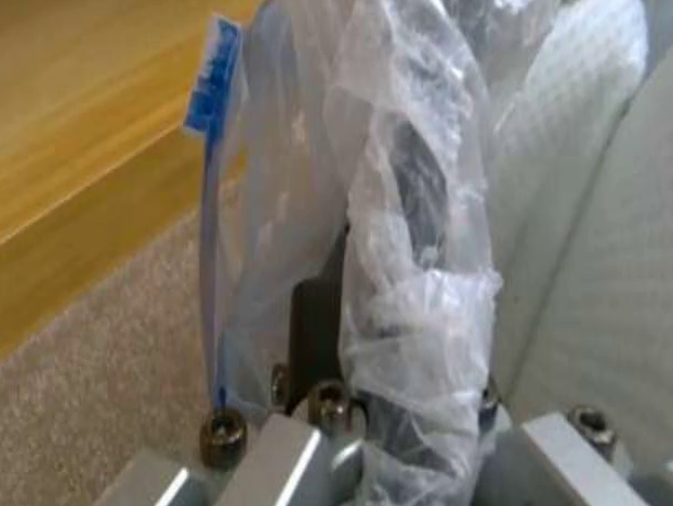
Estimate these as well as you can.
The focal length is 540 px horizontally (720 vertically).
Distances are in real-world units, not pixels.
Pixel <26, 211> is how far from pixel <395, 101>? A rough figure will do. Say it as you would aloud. thirty-two centimetres
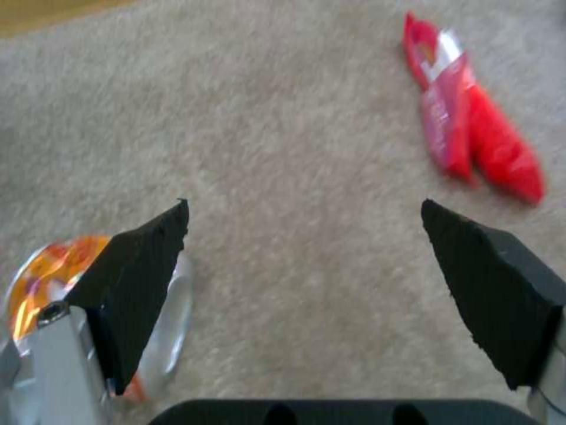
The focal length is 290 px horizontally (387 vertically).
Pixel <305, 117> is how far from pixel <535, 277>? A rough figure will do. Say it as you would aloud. thirty-two centimetres
